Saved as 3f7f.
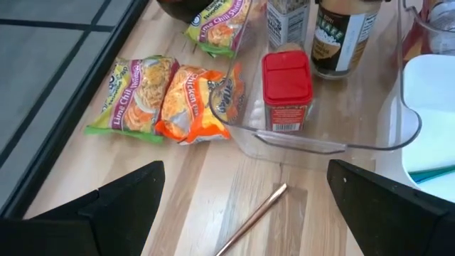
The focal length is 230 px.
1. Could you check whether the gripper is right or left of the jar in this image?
left
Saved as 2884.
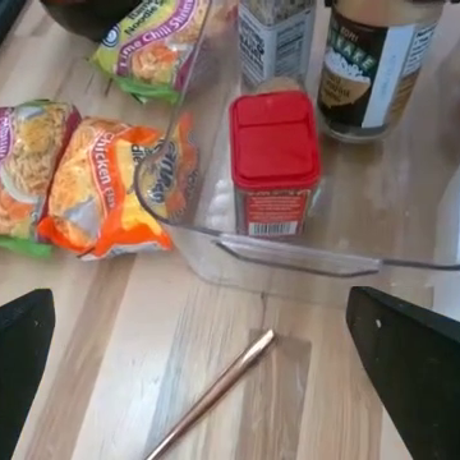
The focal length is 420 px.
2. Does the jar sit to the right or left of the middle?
right
